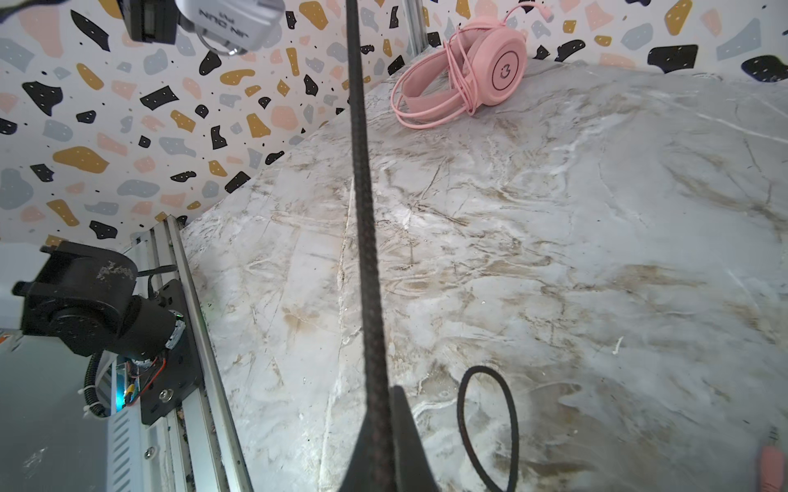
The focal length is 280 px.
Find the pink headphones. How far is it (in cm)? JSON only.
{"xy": [482, 55], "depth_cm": 41.5}
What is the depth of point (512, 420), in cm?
22.1
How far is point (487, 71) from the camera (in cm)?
41.8
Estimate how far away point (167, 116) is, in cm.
51.8
